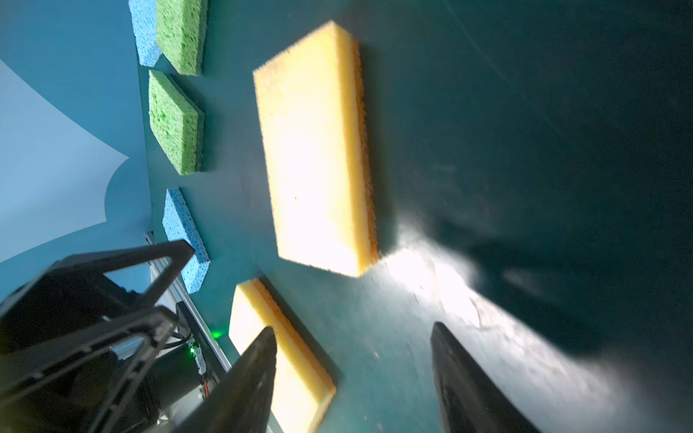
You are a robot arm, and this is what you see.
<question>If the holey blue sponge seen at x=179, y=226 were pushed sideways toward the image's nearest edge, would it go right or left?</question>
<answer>left</answer>
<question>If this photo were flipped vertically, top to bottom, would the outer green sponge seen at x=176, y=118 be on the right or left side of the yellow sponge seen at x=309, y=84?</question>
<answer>left</answer>
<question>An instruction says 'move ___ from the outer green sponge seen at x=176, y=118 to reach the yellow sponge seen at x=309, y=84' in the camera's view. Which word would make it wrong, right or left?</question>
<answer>left</answer>
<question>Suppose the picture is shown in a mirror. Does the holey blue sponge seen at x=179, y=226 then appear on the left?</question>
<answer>no</answer>
